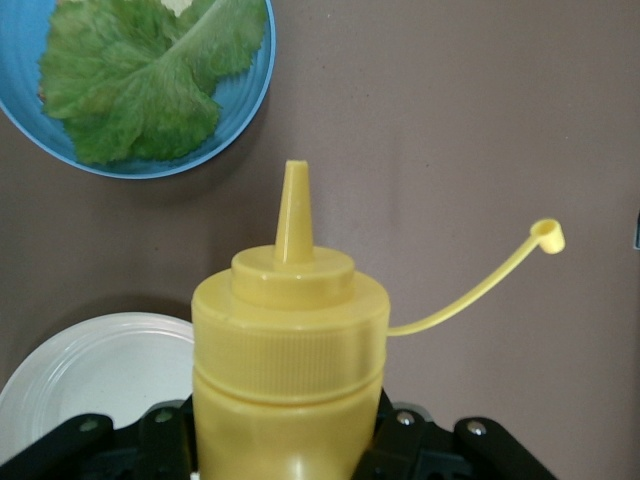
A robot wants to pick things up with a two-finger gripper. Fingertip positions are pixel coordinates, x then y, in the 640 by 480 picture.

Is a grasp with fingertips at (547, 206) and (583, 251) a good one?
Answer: No

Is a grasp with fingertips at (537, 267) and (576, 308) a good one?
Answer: No

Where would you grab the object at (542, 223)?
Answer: [[538, 200], [543, 272]]

